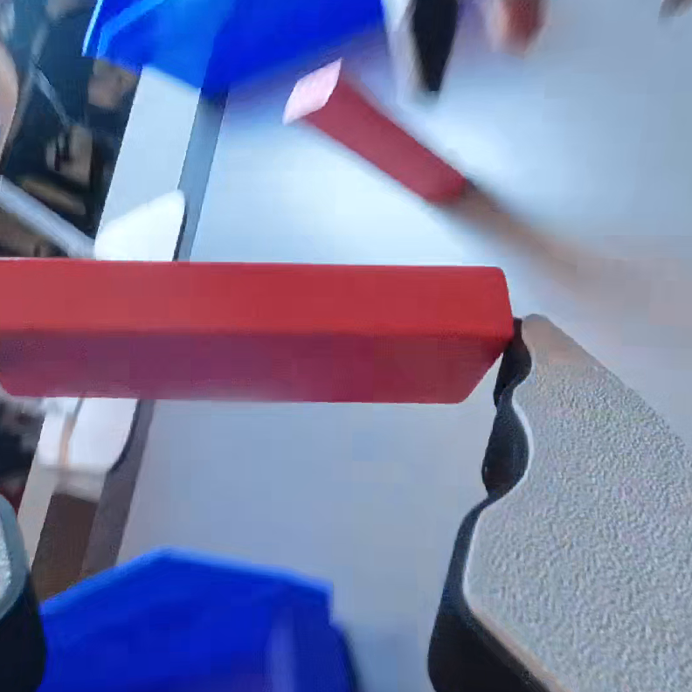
[request] Find the depth of the red pillar at pixel (379, 139).
A: 12.3 inches
B: 6.3 inches
[reply] A
[request] Estimate the distance that separates the red pillar at pixel (379, 139) and the flat red block at pixel (234, 329).
A: 8.6 inches
B: 4.4 inches
C: 2.2 inches
D: 17.0 inches
[reply] A
[request] closest to cam between the spot at (507, 198) and the spot at (128, 362)?
A: the spot at (507, 198)
B: the spot at (128, 362)
[reply] B
[request] please estimate depth for the flat red block at pixel (234, 329)
A: 4.5 inches
B: 2.7 inches
[reply] A
[request] Guess how far the spot at (381, 131) is from the lens.
A: 2.6 inches
B: 26.3 inches
C: 5.6 inches
D: 12.2 inches
[reply] D
[request] How far is the spot at (627, 309) from me, looking through this camera?
A: 96.2 inches
B: 10.8 inches
C: 22.4 inches
D: 46.4 inches
[reply] B
